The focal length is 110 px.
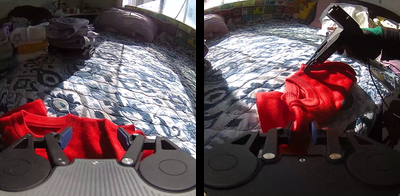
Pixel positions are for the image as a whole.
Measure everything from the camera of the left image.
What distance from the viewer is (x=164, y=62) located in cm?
66.6

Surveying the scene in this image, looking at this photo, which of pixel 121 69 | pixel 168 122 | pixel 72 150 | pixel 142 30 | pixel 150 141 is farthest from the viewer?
pixel 142 30

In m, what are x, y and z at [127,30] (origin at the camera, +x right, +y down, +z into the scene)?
(0.323, -0.725, 1.021)

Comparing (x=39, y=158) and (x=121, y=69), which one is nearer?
(x=39, y=158)

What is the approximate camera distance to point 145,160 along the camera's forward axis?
5.4 centimetres

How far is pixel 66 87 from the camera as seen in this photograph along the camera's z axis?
1.227 feet

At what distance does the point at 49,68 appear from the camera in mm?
457

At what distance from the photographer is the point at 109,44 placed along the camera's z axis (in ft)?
2.609

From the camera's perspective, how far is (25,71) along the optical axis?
1.429 feet

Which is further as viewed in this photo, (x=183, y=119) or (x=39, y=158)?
(x=183, y=119)

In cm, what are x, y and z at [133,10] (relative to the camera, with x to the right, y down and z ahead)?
(52.8, -129.0, 123.5)

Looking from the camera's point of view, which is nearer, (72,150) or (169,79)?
(72,150)

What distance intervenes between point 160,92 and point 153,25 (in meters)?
1.264

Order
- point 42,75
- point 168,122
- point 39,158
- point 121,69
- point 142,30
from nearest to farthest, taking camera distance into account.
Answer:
1. point 39,158
2. point 168,122
3. point 42,75
4. point 121,69
5. point 142,30

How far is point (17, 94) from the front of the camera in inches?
13.09

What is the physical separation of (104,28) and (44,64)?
973mm

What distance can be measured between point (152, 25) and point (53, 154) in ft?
4.984

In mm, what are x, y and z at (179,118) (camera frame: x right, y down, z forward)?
(292, 69, 319)

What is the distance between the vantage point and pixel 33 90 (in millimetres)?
352

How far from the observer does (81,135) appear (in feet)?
0.652

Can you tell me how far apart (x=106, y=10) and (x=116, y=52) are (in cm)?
89.2

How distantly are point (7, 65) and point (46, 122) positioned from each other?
1.646 ft

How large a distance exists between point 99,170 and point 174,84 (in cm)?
57.7
